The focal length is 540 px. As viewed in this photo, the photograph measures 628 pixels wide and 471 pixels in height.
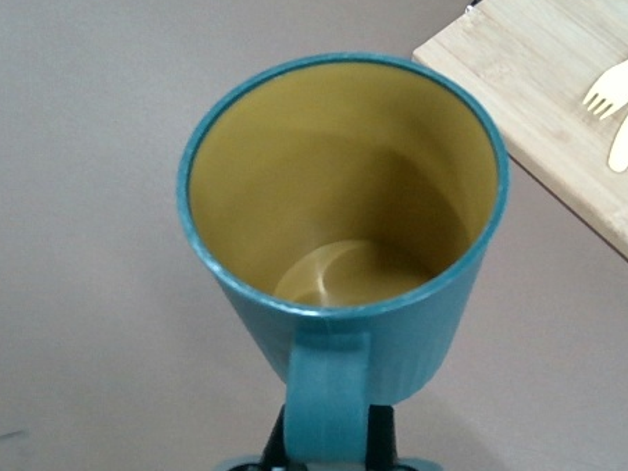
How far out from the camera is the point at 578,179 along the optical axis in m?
0.340

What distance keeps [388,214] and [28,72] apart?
359 mm

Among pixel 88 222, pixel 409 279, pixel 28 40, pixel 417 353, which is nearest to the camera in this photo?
pixel 417 353

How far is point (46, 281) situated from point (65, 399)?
80 millimetres

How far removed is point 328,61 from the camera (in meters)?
0.154

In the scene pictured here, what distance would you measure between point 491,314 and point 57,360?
273 mm

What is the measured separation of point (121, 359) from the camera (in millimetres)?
345

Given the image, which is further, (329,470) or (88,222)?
(88,222)

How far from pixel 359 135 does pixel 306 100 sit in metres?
0.022

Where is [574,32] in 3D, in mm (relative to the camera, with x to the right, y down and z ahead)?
(193, -151, 384)

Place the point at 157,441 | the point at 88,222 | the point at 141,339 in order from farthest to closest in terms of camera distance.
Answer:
1. the point at 88,222
2. the point at 141,339
3. the point at 157,441

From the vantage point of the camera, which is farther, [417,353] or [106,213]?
[106,213]

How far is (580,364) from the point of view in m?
0.311

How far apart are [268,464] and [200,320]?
0.756ft

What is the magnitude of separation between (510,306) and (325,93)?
22.4 centimetres

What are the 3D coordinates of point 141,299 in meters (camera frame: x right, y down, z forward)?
(-0.111, 0.042, 0.359)

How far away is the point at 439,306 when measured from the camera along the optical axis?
0.126m

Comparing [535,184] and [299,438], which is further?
[535,184]

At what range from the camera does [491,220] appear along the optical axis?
0.126 m

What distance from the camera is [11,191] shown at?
0.399 m

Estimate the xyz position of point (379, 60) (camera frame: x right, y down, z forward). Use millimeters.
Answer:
(19, -49, 151)

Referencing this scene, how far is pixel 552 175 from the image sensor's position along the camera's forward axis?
1.135 ft

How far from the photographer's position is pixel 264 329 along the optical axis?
12.9 centimetres
